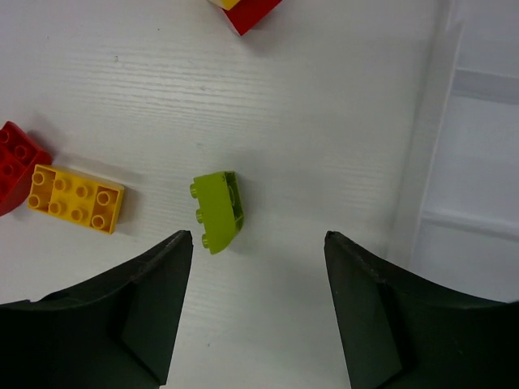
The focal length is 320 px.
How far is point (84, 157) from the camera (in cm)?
22.7
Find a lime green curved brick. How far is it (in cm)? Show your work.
Position in the image: (220, 212)
Edge pixels: (211, 174), (227, 246)
Span in the image = √((227 - 211)² + (246 - 174)²) = 74 px
Physical span ≈ 4.3 cm
Distance from the camera = focal length × physical span / span in the image = 320 × 4.3 / 74 = 18.6 cm
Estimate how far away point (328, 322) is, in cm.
21.6
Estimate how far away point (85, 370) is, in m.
0.066
